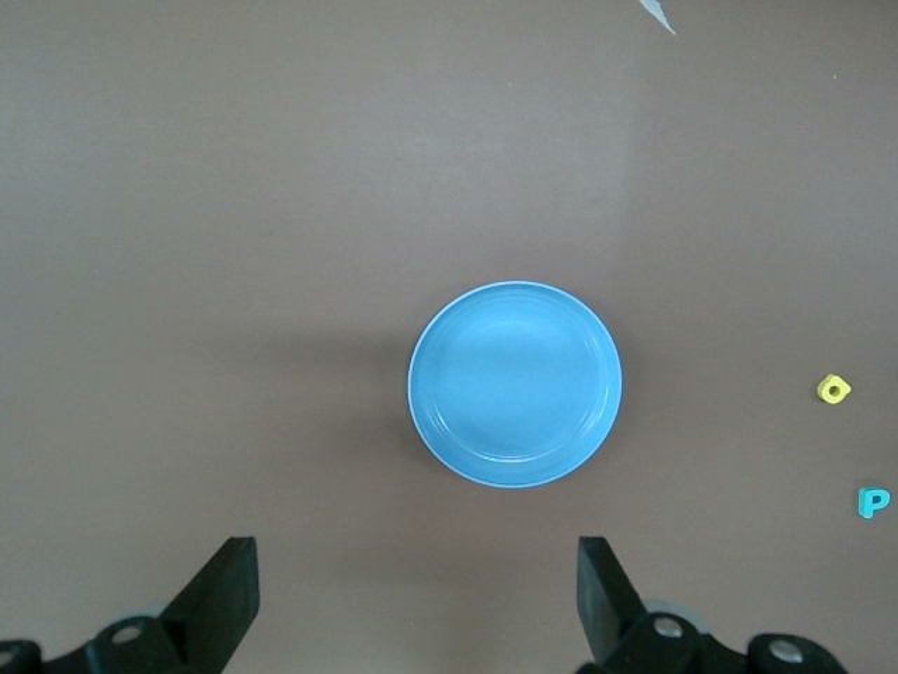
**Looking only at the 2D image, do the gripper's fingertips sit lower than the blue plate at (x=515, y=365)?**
yes

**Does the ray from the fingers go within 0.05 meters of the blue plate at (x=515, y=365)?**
no

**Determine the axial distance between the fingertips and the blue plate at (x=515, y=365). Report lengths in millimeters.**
approx. 356 millimeters

